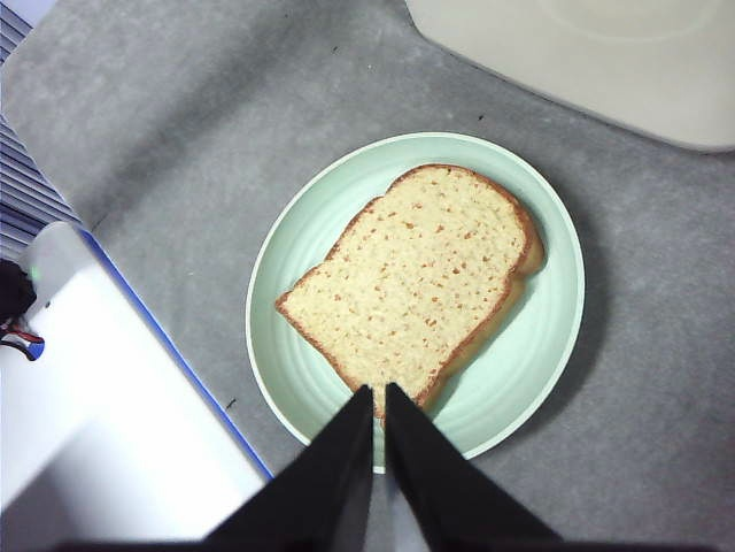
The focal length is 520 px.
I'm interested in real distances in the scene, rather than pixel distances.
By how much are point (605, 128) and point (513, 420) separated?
0.18 meters

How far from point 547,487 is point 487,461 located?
3.0cm

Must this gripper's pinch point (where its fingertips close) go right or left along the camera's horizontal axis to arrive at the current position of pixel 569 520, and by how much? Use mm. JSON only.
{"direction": "right", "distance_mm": 89}

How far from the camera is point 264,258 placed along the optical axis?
33.3 centimetres

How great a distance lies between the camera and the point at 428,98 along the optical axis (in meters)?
0.36

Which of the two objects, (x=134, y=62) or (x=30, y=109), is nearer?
(x=134, y=62)

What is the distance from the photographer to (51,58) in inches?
22.86

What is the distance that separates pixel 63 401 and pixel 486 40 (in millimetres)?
391

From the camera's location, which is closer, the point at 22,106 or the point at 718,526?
the point at 718,526

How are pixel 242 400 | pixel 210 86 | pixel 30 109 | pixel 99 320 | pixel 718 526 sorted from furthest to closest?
pixel 30 109
pixel 210 86
pixel 99 320
pixel 242 400
pixel 718 526

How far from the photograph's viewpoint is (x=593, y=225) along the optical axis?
0.29 meters

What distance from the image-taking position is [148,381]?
0.37 meters

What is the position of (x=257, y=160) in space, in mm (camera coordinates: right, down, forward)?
(-93, -89, 406)

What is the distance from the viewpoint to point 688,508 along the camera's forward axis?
0.751 feet

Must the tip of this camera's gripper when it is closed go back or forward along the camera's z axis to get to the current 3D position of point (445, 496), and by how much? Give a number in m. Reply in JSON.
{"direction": "back", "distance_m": 0.048}

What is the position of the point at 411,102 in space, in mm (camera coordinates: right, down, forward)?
(25, -122, 367)

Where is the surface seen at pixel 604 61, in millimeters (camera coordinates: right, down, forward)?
(117, -109, 266)

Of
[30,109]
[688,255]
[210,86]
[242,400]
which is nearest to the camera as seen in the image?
[688,255]

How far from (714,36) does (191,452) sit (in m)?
0.36

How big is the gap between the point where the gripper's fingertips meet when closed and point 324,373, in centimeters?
19.3

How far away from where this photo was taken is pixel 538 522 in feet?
0.23

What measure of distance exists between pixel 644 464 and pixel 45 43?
2.346ft

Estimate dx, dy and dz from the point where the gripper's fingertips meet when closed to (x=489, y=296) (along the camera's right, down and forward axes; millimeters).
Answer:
(58, -18, 147)

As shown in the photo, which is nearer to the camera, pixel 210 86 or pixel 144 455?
pixel 144 455

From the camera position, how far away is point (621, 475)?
242mm

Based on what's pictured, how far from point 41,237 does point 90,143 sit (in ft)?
0.33

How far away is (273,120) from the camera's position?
0.41 m
